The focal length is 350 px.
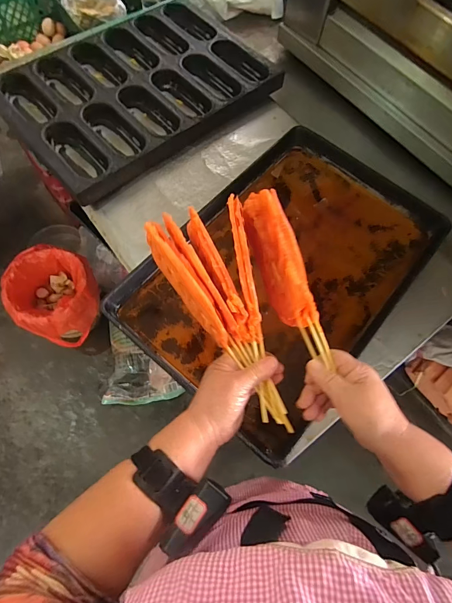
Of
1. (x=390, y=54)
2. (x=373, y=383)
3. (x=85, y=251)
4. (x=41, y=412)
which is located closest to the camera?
(x=373, y=383)

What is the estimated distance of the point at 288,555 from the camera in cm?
24.6

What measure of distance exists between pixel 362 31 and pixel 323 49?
0.12 metres

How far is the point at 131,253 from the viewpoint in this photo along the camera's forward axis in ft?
2.36

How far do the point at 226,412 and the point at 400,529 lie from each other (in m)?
0.21

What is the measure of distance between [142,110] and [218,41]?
0.944 ft

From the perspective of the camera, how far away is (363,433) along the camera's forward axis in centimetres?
34.6

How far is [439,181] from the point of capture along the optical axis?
85.0 centimetres

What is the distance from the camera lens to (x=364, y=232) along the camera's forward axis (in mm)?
732

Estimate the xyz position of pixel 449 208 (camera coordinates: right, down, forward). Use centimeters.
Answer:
(51.9, -21.7, 79.9)

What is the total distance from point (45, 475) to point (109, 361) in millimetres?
422

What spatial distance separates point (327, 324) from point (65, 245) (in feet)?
3.93

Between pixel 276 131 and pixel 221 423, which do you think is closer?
pixel 221 423

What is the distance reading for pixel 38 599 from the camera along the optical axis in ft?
0.83

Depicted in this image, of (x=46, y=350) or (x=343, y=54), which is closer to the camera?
(x=343, y=54)

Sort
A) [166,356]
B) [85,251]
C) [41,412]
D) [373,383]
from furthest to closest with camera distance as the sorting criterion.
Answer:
[85,251], [41,412], [166,356], [373,383]

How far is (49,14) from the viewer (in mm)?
1136

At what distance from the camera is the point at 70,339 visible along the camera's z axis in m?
1.23

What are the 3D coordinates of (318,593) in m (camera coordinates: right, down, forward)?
(0.059, 0.184, 0.218)

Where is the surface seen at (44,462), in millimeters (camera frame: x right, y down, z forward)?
(-622, 551, 1192)

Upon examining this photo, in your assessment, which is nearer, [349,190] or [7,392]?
[349,190]

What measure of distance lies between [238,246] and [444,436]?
1.23 m

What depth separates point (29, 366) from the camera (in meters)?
1.32
